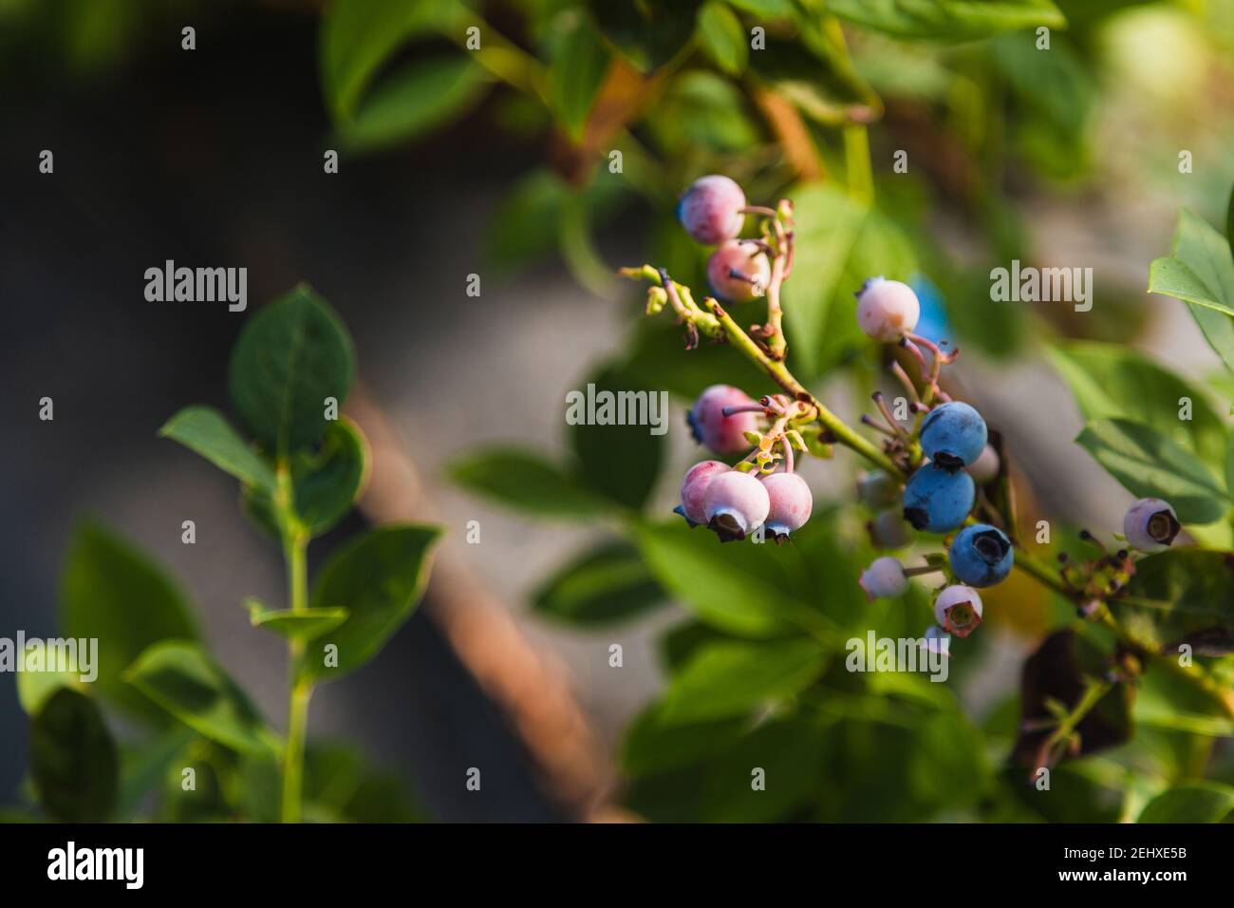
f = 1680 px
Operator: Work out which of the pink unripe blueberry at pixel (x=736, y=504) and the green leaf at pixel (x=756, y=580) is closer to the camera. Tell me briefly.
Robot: The pink unripe blueberry is closer to the camera.
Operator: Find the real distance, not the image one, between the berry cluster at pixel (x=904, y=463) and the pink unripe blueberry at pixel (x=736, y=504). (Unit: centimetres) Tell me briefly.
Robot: roughly 4.2 centimeters
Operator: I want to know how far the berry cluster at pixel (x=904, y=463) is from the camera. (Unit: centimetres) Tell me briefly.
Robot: Maybe 30.2 centimeters.
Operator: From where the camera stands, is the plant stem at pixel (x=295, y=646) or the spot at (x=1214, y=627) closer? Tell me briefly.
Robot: The spot at (x=1214, y=627) is closest.
